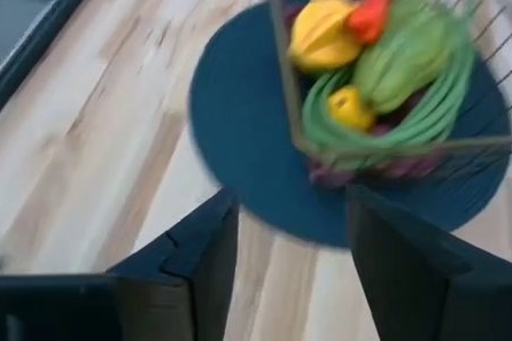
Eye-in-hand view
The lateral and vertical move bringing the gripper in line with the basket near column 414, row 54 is 12.2 cm right and 1.5 cm up.
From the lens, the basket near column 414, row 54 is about 31.2 cm away.
